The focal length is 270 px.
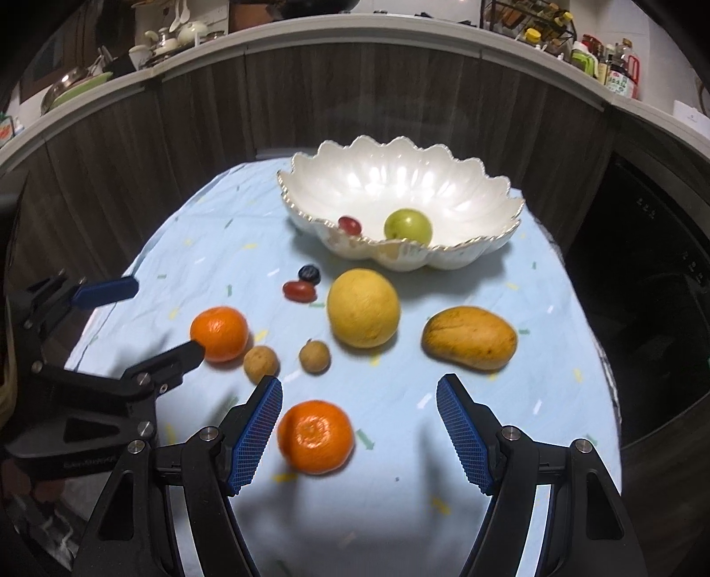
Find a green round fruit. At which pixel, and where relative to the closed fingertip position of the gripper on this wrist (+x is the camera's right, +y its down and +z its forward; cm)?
(407, 227), offset (4.5, -11.0, 11.6)

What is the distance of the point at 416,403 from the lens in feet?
0.59

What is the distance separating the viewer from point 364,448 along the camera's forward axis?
0.16 metres

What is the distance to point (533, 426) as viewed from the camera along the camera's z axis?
0.535 ft

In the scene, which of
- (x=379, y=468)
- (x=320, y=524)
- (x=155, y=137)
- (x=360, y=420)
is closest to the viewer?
(x=320, y=524)

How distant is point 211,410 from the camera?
0.17 m

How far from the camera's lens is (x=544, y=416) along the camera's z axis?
16.7 cm

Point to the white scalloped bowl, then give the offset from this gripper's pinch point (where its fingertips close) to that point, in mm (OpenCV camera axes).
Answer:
(466, 195), offset (149, -190, 208)

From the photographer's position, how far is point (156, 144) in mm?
617

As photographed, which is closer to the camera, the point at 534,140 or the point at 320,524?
the point at 320,524

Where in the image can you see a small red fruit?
(349, 224)

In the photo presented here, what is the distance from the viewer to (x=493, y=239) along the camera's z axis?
215 mm

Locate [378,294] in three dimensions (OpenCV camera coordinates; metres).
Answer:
(0.013, -0.008, 0.185)

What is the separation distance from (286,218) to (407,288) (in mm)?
181

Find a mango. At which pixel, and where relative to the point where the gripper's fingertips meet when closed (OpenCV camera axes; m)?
(471, 337), offset (0.080, -0.014, 0.055)

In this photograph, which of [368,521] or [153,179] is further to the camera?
[153,179]

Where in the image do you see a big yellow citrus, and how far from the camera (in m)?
(364, 307), 0.180 m

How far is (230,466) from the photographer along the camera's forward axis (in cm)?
6.4

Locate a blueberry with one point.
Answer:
(309, 274)

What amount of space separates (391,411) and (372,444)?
0.03 meters

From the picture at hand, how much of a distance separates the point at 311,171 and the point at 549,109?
0.61 metres

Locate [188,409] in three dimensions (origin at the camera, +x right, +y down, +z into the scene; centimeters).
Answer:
(-12.8, 7.7, 16.6)

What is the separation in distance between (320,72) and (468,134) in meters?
0.40
